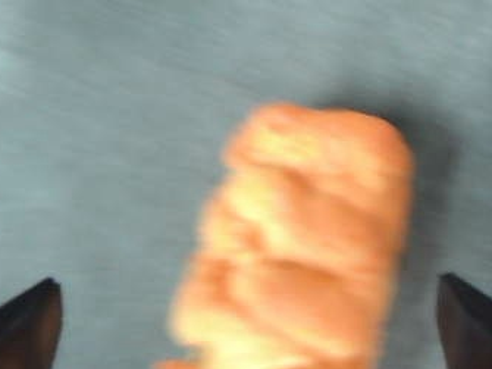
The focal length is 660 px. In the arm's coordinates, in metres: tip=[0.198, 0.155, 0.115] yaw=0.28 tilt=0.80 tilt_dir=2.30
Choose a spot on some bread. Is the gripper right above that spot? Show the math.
Bread: at (288, 294)
Going straight down, the gripper lands at: (330, 317)
Offset right in the picture ≈ -0.010 m
Offset up in the picture ≈ 0.006 m
Picture right, in the arm's axes = (cos(yaw), sin(yaw)) = (cos(0.28), sin(0.28)) = (0.961, 0.276)
Picture up, in the arm's axes = (-sin(yaw), cos(yaw)) = (-0.276, 0.961)
Move = offset right × picture right + offset up × picture up = -0.010 × (0.961, 0.276) + 0.006 × (-0.276, 0.961) = (-0.011, 0.003) m
Goal = tip + move = (0.198, 0.155) + (-0.011, 0.003) = (0.187, 0.158) m
Distance to move = √((-0.011)² + 0.003²) = 0.011 m
Lined up (within 0.02 m)? 0.011 < 0.02, so yes
